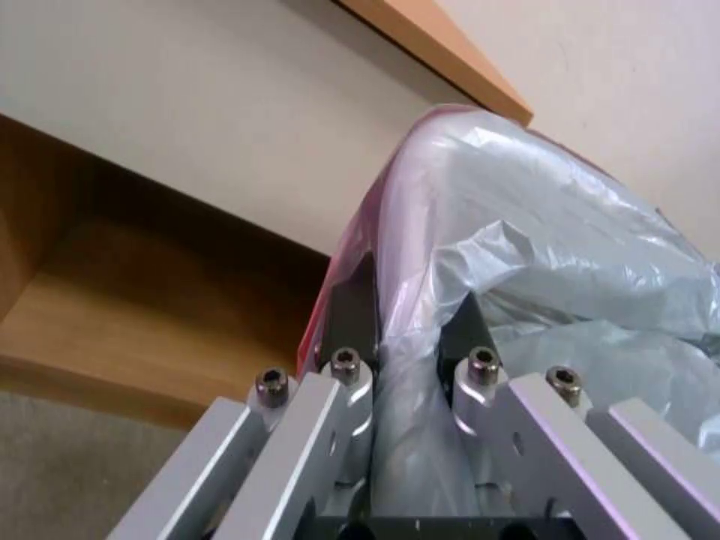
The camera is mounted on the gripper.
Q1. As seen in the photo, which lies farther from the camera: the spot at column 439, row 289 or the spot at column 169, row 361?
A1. The spot at column 169, row 361

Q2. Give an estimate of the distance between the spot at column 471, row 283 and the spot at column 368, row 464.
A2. 55 millimetres

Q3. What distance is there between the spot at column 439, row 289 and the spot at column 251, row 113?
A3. 207 millimetres

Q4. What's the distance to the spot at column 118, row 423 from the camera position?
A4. 448 millimetres

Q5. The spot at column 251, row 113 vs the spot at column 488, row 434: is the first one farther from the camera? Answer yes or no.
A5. Yes

